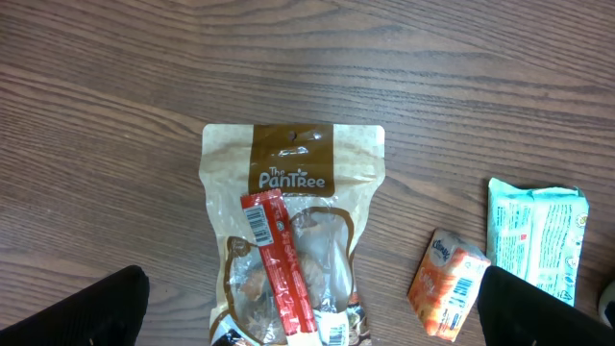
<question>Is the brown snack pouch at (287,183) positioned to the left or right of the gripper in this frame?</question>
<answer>Should be left.</answer>
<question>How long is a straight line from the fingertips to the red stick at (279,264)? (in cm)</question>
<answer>I'd put it at 16.5 cm.</answer>
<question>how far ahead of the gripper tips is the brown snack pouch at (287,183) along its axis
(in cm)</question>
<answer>Around 15.3 cm forward.</answer>
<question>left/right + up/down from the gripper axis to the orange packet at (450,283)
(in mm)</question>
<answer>Shift 111 mm right and 111 mm down.</answer>
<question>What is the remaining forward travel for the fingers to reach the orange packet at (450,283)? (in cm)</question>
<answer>About 10.9 cm, forward only.</answer>
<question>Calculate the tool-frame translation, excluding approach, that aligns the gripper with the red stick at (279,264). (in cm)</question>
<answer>It's 2.3 cm left and 10.6 cm down in the gripper's frame.</answer>
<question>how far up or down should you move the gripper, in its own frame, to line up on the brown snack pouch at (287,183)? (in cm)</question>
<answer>Move 4.6 cm down.</answer>
